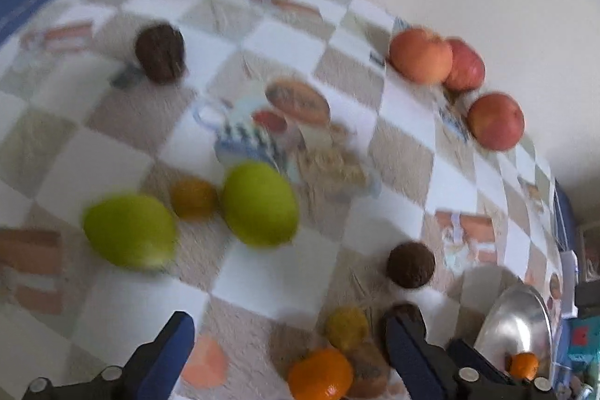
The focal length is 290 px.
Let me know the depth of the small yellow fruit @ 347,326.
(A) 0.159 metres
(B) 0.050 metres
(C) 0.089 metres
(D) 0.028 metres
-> A
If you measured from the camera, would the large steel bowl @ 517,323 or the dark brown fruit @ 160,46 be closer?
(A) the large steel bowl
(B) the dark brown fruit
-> B
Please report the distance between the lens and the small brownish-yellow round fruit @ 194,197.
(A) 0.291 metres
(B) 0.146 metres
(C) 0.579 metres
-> B
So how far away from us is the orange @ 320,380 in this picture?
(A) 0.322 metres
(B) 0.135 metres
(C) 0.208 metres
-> B
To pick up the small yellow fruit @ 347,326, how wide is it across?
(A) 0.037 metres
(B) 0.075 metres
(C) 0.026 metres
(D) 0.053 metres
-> C
